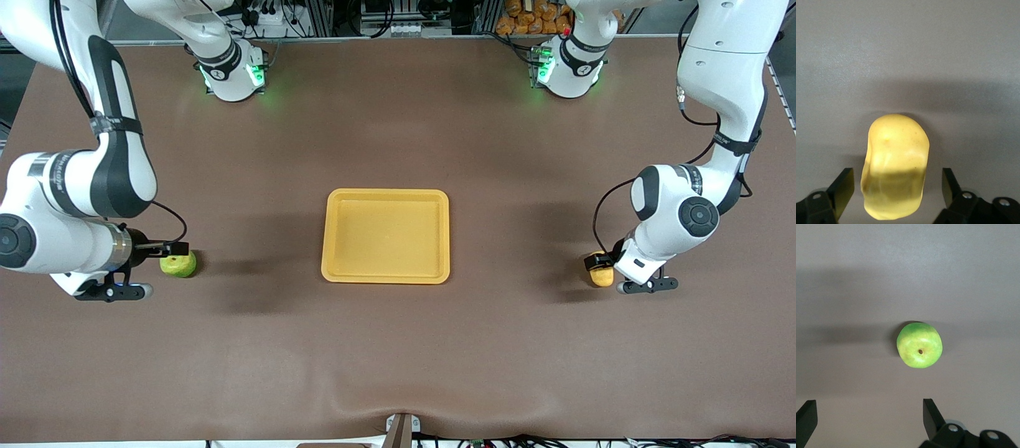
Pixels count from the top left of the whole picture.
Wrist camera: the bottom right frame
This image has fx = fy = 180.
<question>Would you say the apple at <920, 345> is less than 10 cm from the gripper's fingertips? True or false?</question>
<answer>false</answer>
